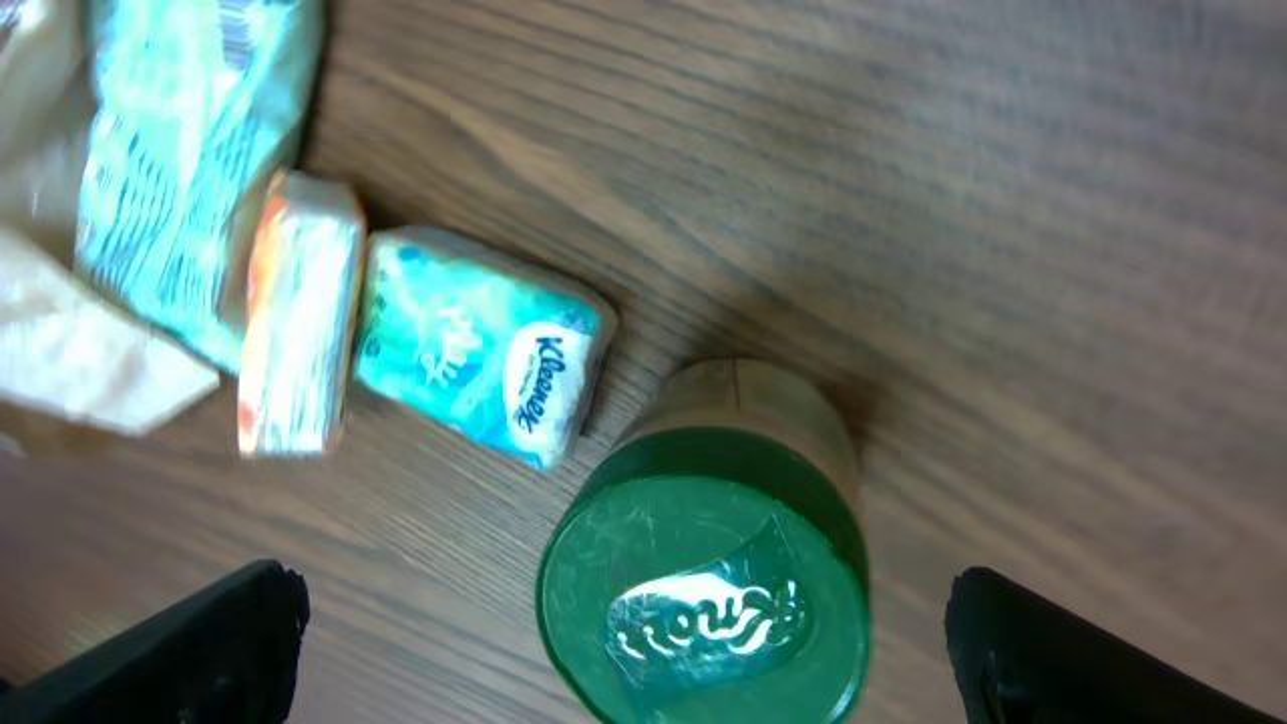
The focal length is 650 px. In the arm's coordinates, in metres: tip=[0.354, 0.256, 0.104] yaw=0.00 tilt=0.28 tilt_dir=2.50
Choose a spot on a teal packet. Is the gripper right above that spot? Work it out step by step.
Teal packet: at (485, 334)
Spot straight below the gripper: (668, 517)
Error right in the image ≈ -0.065 m
Error up in the image ≈ 0.016 m
Image right, in the arm's axes = (cos(yaw), sin(yaw)) = (cos(0.00), sin(0.00)) = (1.000, 0.000)
Image up, in the arm's axes = (-sin(yaw), cos(yaw)) = (0.000, 1.000)
Move = error right × image right + error up × image up = -0.065 × (1.000, 0.000) + 0.016 × (0.000, 1.000) = (-0.065, 0.016) m
New position = tip + move = (0.354, 0.256) + (-0.065, 0.016) = (0.289, 0.272) m
Distance to move = √((-0.065)² + 0.016²) = 0.067 m
Lined up (within 0.02 m)? 0.067 ≥ 0.02, so no
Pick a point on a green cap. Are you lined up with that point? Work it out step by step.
Green cap: at (704, 614)
Spot straight below the gripper: (668, 517)
Error right in the image ≈ 0.007 m
Error up in the image ≈ -0.018 m
Image right, in the arm's axes = (cos(yaw), sin(yaw)) = (cos(0.00), sin(0.00)) = (1.000, 0.000)
Image up, in the arm's axes = (-sin(yaw), cos(yaw)) = (0.000, 1.000)
Move = error right × image right + error up × image up = 0.007 × (1.000, 0.000) + (-0.018) × (0.000, 1.000) = (0.007, -0.018) m
New position = tip + move = (0.354, 0.256) + (0.007, -0.018) = (0.361, 0.238) m
Distance to move = √(0.007² + (-0.018)²) = 0.019 m
Lined up (within 0.02 m)? 0.019 < 0.02, so yes
